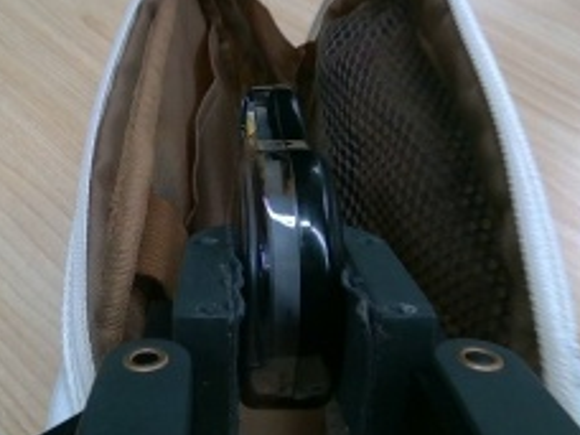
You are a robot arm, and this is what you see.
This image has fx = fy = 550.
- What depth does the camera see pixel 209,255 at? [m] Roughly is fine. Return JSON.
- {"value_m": 0.09}
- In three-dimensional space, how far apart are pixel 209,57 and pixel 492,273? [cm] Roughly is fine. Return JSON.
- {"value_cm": 13}
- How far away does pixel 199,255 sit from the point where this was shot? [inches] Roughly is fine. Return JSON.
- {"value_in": 4}
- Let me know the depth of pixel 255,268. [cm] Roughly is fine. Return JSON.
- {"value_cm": 9}
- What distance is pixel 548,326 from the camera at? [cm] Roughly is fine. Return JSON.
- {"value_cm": 9}
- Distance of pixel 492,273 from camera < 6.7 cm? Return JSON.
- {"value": false}
